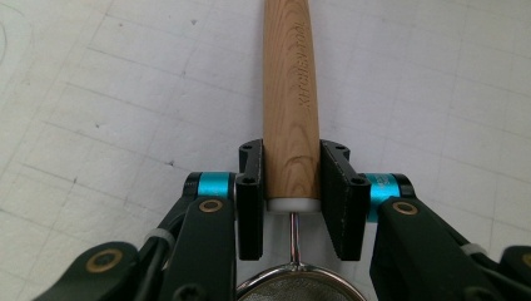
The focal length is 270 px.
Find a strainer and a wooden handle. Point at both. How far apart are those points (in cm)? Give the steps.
Strainer: pixel (296, 280), depth ≈ 8.5 cm
Wooden handle: pixel (289, 90), depth ≈ 9.0 cm
Offset across the image ≈ 6.1 cm
Depth offset = 9.0 - 8.5 = 0.5 cm
Total distance = √(offset across the image² + depth offset²) = √(6.1² + 0.5²) = 6.1 cm
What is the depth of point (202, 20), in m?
0.13
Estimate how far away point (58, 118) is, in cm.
11.7
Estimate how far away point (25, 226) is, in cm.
10.6
